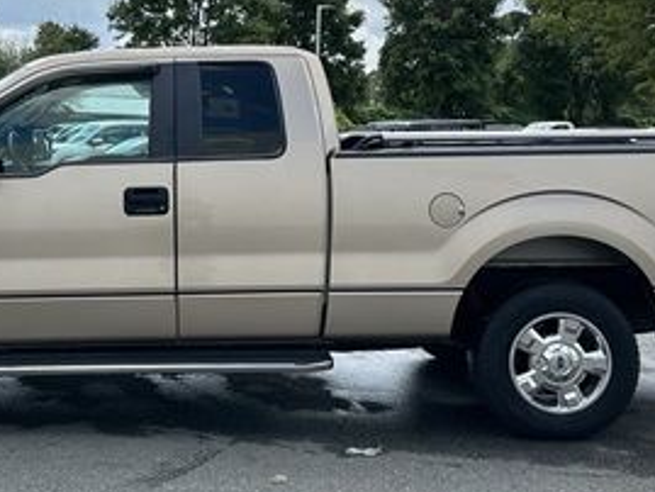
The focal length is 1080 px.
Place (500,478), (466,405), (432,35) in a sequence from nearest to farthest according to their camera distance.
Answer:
1. (500,478)
2. (466,405)
3. (432,35)

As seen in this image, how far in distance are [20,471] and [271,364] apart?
4.23 feet

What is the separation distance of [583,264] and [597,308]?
0.73 feet

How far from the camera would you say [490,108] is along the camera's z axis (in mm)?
56502

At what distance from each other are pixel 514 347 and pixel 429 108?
50170 millimetres

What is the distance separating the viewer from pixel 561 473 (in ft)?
17.2

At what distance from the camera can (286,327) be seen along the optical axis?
17.9 feet

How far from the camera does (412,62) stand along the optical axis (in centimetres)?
5474

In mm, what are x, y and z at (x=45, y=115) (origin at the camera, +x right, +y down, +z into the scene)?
(-1412, -648, 5267)

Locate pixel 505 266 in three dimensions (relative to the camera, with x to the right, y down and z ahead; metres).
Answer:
(0.88, 0.09, 5.62)

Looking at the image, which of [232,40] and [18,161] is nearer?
[18,161]

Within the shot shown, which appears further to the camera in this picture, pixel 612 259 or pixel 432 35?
pixel 432 35

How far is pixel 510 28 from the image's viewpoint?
5907 cm

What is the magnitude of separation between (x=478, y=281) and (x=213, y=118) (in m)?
1.61

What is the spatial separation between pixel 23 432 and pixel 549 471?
258cm

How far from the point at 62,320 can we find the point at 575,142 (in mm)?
2751

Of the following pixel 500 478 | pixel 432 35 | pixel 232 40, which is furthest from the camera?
pixel 432 35

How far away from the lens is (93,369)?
519 cm

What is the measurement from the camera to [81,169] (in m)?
5.20

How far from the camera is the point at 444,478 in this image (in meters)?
5.11

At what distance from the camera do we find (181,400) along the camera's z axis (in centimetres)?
626

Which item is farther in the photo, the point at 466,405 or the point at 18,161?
the point at 466,405

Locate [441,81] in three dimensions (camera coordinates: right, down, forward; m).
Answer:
(5.64, -8.21, 54.50)
